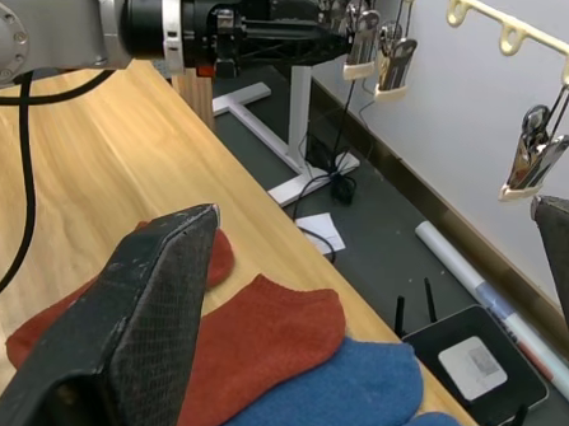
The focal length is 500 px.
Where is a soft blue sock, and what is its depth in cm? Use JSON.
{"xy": [313, 419], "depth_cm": 32.4}
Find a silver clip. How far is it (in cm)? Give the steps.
Pixel: (533, 143)
Opposite edges: (520, 134), (556, 160)
Apparent size = sqrt((556 - 520)^2 + (160 - 134)^2) = 44 px
Real size: about 2.1 cm
Distance from the camera = focal length * real size / apparent size = 500 * 2.1 / 44 = 23.9 cm
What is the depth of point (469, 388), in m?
0.983
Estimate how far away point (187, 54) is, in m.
0.295
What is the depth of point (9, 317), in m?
0.361
